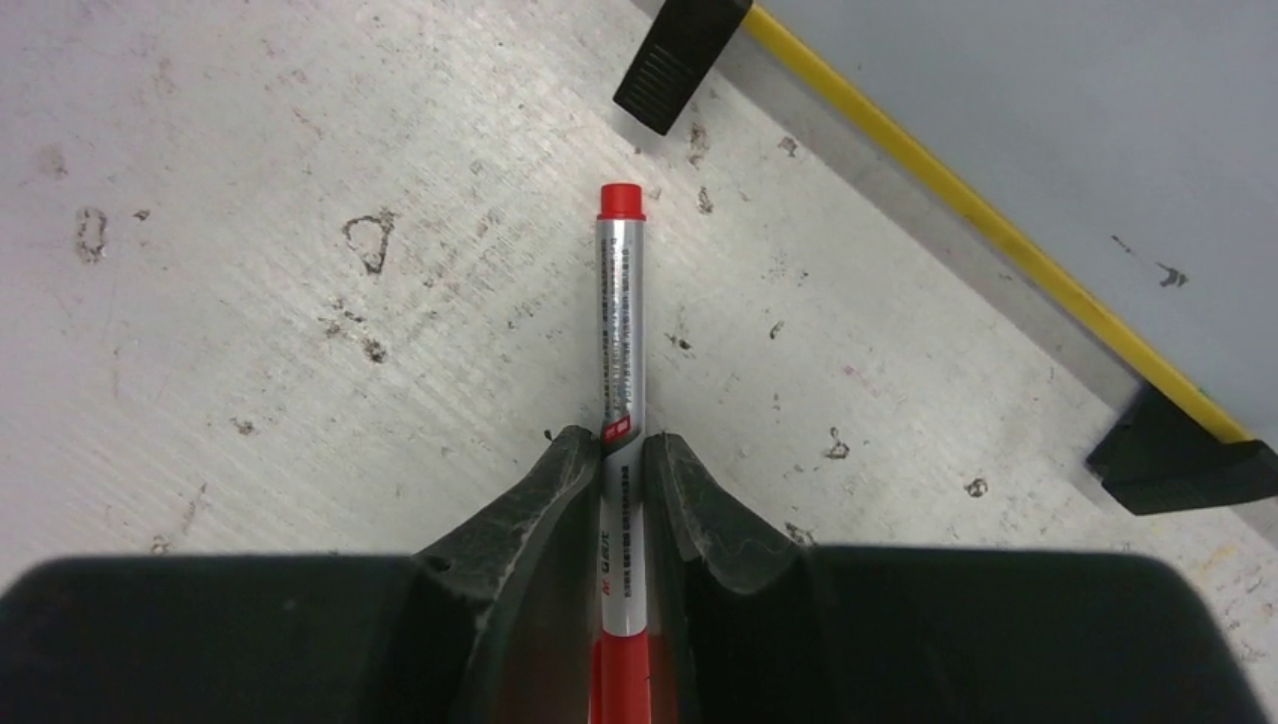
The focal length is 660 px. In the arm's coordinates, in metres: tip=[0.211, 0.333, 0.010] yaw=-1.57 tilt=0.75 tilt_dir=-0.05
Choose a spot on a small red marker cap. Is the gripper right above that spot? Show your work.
Small red marker cap: at (618, 195)
Spot straight below the gripper: (621, 441)
Gap right in the picture ~ -0.001 m
Gap up in the picture ~ 0.053 m
Picture right, in the arm's axes = (cos(yaw), sin(yaw)) = (cos(-1.57), sin(-1.57)) = (0.001, -1.000)
Picture up, in the arm's axes = (-sin(yaw), cos(yaw)) = (1.000, 0.001)
Move = gap right * picture right + gap up * picture up = -0.001 * (0.001, -1.000) + 0.053 * (1.000, 0.001) = (0.053, 0.001) m
Goal = tip + move = (0.211, 0.333) + (0.053, 0.001) = (0.264, 0.334) m
Length of the move = sqrt(0.053**2 + 0.001**2) = 0.053 m
Lined up (within 0.02 m)? 0.053 >= 0.02, so no
